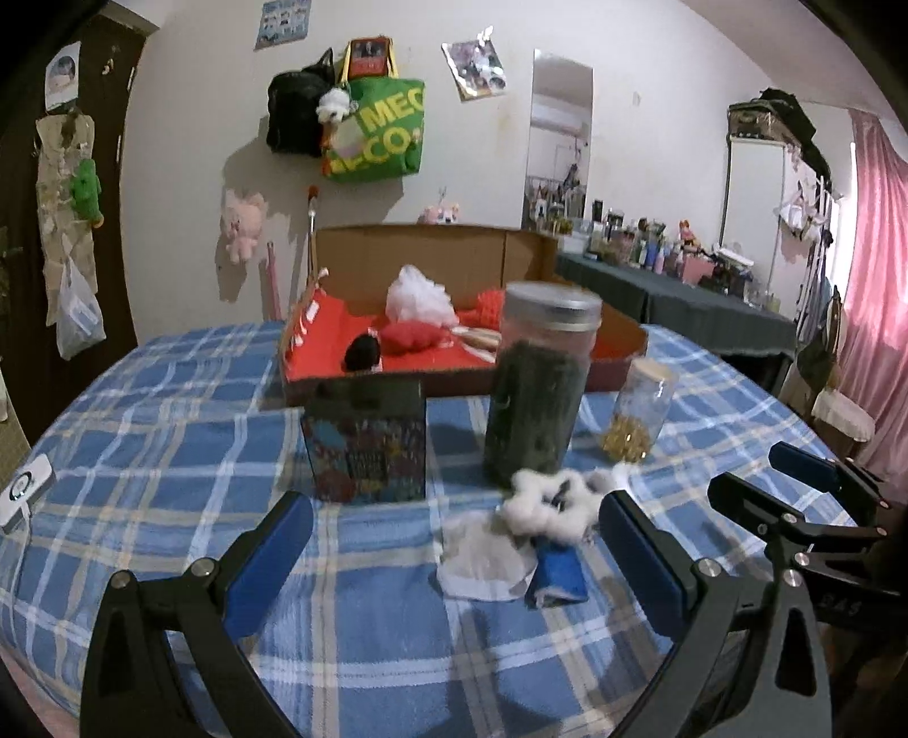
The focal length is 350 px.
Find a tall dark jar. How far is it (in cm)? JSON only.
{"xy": [539, 391], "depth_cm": 19.0}
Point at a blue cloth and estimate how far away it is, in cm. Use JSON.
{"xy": [559, 577], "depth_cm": 15.2}
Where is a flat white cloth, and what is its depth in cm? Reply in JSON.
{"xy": [482, 558], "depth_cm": 16.8}
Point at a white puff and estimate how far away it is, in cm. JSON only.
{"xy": [416, 295], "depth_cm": 41.7}
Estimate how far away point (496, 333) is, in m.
0.439
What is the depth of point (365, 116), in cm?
79.9
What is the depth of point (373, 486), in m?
0.198
